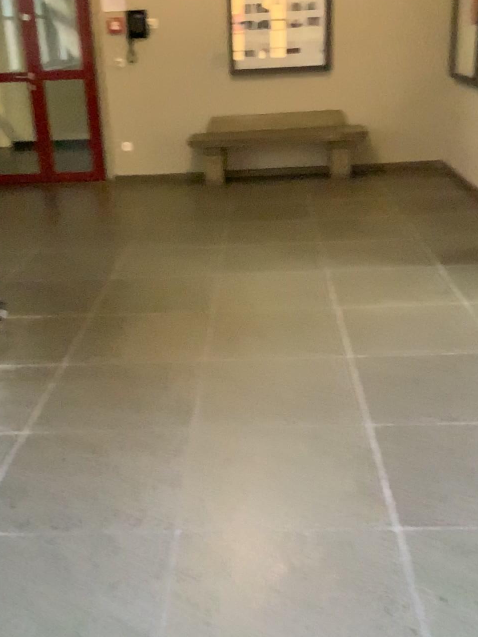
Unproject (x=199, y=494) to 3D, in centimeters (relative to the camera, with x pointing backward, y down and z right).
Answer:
(-275, 60, -13)

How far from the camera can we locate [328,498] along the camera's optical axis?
2683mm

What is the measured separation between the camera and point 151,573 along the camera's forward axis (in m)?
2.36

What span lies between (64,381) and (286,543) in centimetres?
153

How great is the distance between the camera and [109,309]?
4439mm

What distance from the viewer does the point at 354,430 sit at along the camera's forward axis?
3095 mm

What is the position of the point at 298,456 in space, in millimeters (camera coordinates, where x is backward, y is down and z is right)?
(-2939, 504, 214)

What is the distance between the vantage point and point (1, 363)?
3853 mm

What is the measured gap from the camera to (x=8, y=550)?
2482 millimetres

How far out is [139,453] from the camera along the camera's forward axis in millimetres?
3014

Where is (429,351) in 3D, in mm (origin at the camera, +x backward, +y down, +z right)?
(-3740, 153, 878)

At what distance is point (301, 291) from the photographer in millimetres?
4616

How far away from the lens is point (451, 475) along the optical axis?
109 inches
